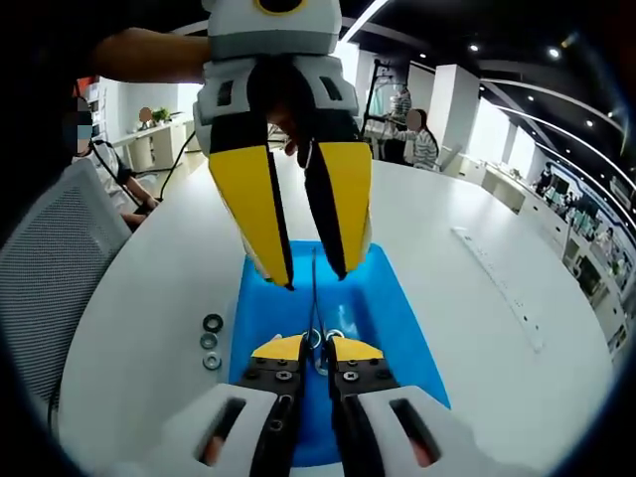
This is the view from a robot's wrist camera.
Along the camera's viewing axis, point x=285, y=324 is 0.17m out.
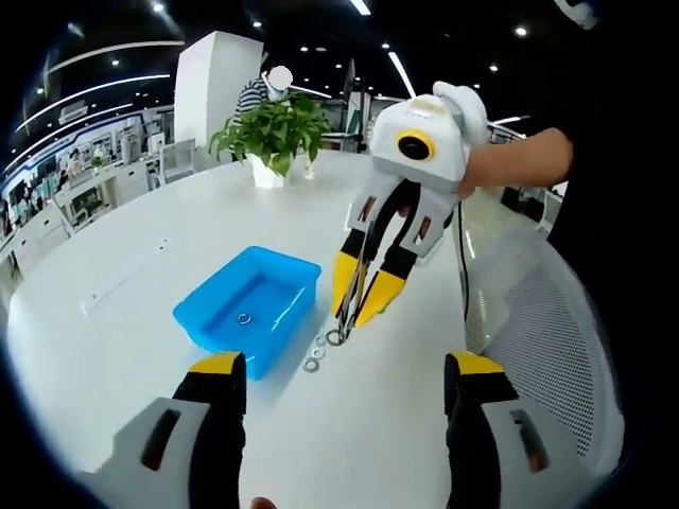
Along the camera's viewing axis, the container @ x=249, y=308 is 0.28m out.
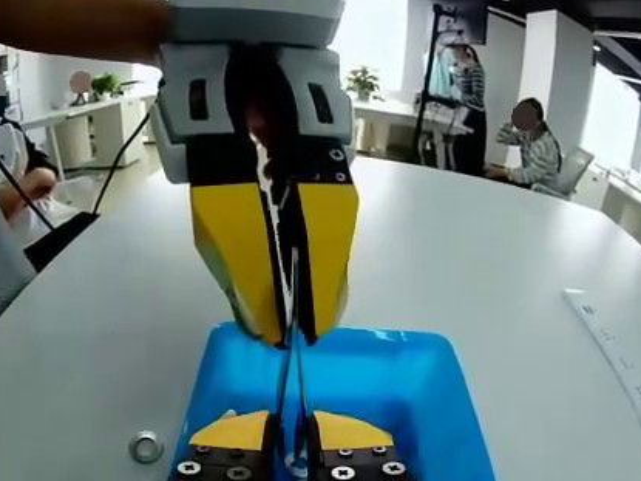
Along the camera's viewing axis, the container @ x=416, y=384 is 0.16m out.
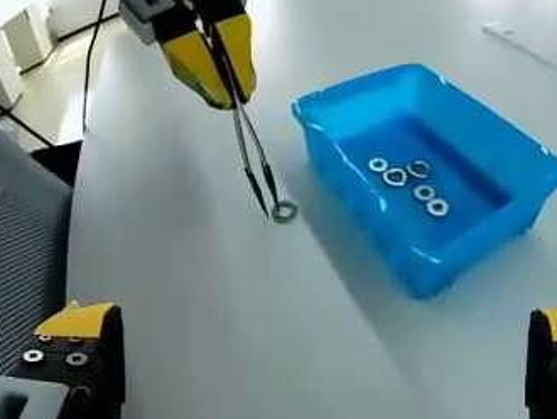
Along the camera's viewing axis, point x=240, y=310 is 0.21m out.
